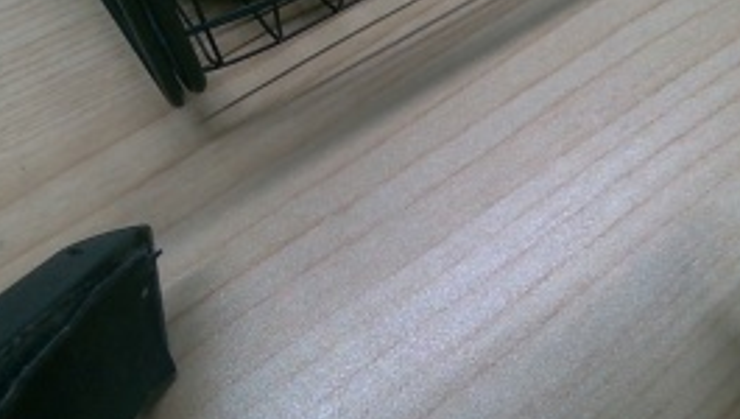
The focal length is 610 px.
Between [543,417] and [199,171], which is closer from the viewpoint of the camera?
[543,417]

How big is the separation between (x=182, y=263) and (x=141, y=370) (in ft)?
0.100

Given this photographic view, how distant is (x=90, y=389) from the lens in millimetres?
69

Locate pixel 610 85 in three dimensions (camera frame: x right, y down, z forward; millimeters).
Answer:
(49, -25, 122)

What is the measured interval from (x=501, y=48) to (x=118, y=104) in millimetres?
80

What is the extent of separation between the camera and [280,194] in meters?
0.114

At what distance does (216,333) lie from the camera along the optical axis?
0.103 m

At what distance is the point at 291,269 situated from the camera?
107mm

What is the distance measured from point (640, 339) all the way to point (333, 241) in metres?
0.055

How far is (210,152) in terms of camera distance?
0.119 meters

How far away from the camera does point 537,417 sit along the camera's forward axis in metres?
0.094

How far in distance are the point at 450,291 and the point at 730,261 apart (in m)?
0.050

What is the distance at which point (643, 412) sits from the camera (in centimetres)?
9.3

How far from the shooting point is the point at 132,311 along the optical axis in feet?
0.255

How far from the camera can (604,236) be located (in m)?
0.107

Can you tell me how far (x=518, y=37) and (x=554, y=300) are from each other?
5.8 cm

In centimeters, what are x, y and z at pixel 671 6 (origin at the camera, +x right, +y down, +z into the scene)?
(6.7, -4.5, 13.1)

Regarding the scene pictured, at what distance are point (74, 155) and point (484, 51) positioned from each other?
0.085 m

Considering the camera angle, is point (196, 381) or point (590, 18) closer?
point (196, 381)

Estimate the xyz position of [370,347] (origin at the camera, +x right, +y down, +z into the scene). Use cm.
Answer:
(0.0, 2.3, 10.0)

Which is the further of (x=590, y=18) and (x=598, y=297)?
(x=590, y=18)
